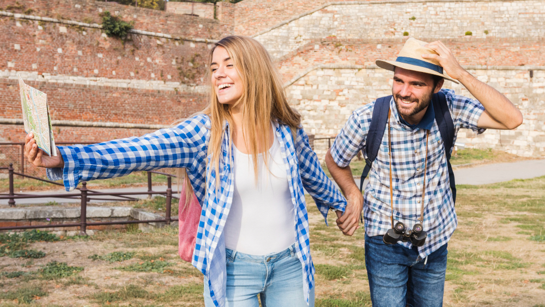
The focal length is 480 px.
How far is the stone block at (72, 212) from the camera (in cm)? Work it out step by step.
Edge pixels: (65, 213), (80, 212)
Physical span ≈ 28.5 cm
Span in pixels = √((80 - 65)² + (213 - 212)²) = 15 px
Depth = focal length × physical span / span in pixels = 480 × 28.5 / 15 = 912.0 cm
